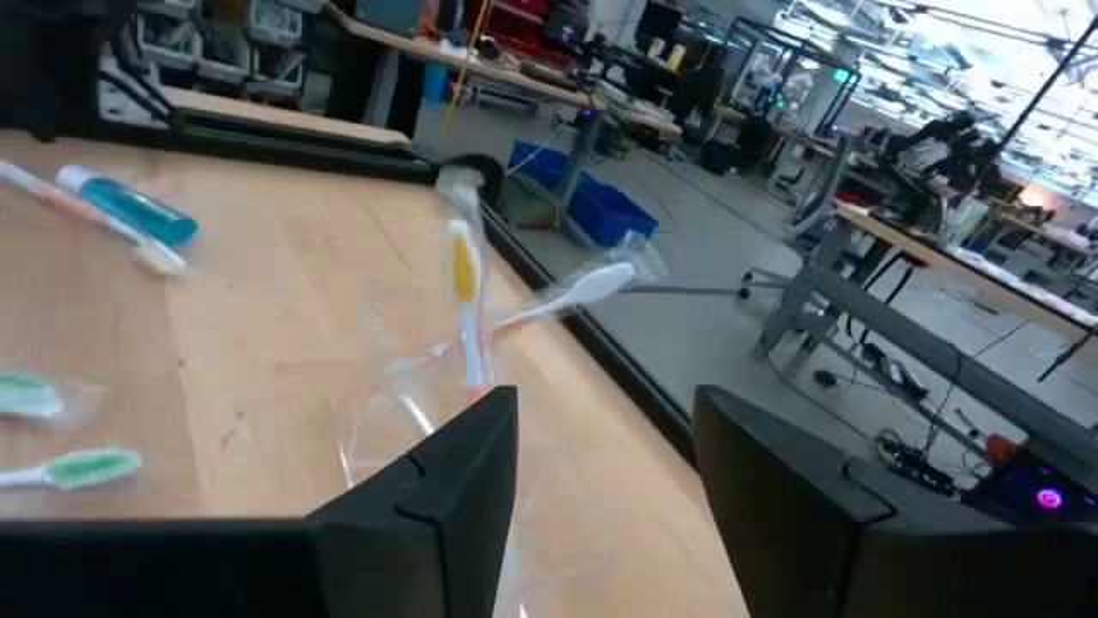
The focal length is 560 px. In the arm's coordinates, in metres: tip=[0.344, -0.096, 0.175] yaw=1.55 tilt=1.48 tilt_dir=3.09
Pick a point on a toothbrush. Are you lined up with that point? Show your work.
Toothbrush: pixel (86, 469)
Going straight down, the gripper lands: below the picture
Gap right in the picture: about -0.165 m
Gap up in the picture: about 0.090 m
Picture right, in the arm's axes = (cos(yaw), sin(yaw)) = (cos(1.55), sin(1.55)) = (0.021, 1.000)
Picture up, in the arm's axes = (-sin(yaw), cos(yaw)) = (-1.000, 0.021)
Move = gap right * picture right + gap up * picture up = -0.165 * (0.021, 1.000) + 0.090 * (-1.000, 0.021) = (-0.093, -0.163) m
Goal = tip + move = (0.344, -0.096) + (-0.093, -0.163) = (0.251, -0.259) m
Distance to move = sqrt((-0.093)^2 + (-0.163)^2) = 0.188 m
Lined up (within 0.02 m)? 0.188 >= 0.02, so no
